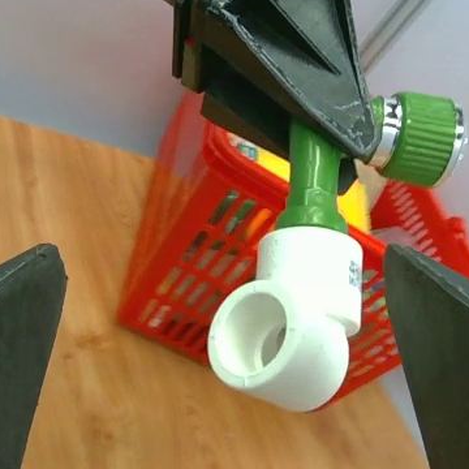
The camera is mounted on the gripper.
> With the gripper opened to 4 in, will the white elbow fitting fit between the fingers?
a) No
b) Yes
b)
